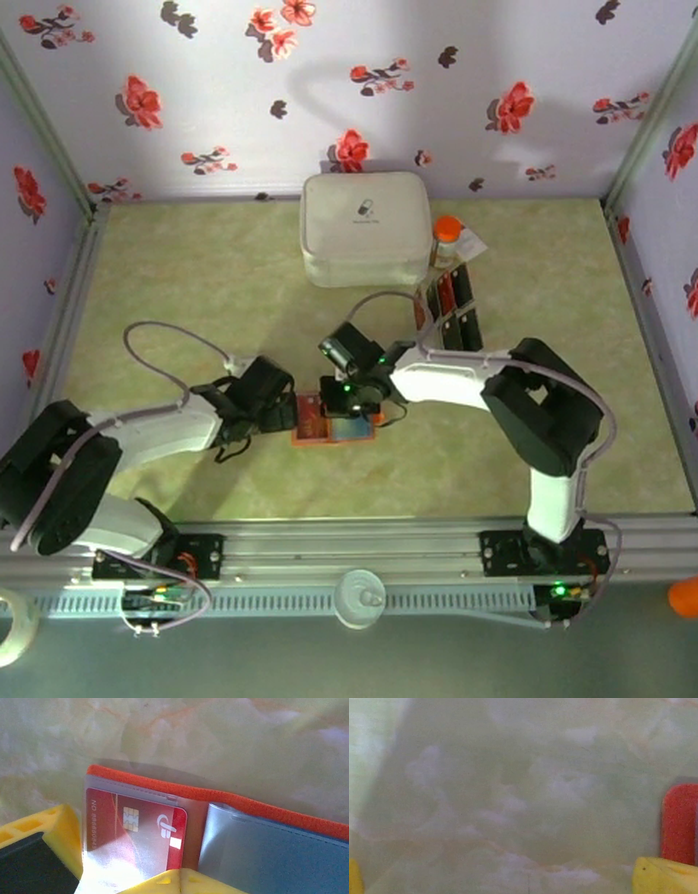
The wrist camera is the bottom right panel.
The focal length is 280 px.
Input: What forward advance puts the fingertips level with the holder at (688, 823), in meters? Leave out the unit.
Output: 0.006
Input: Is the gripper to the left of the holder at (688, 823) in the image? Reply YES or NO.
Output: YES.
